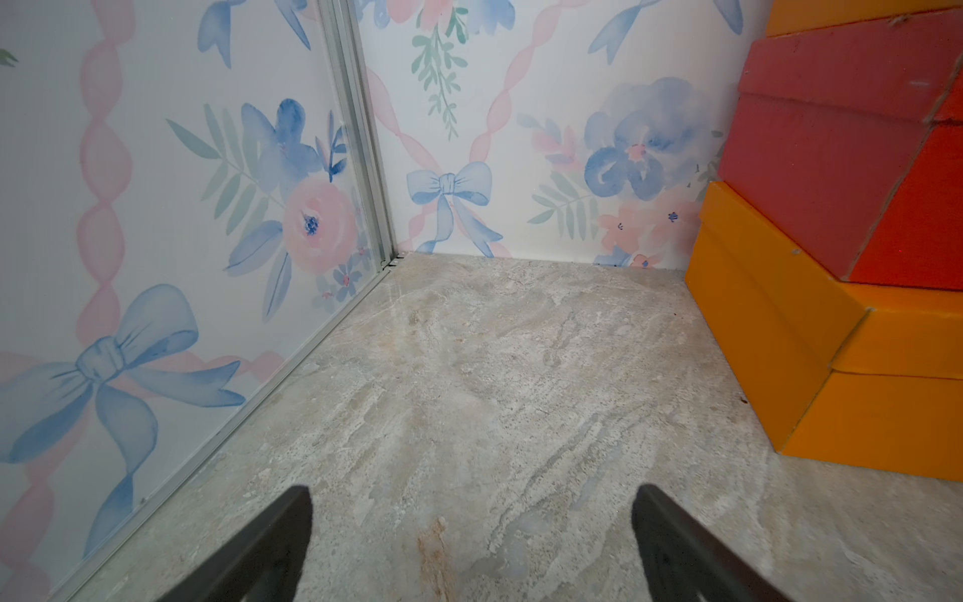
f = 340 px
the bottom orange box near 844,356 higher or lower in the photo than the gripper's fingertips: Higher.
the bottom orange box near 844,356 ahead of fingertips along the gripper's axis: 9.6 cm.
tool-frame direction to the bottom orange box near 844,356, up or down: Down.
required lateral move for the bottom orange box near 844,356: Right.
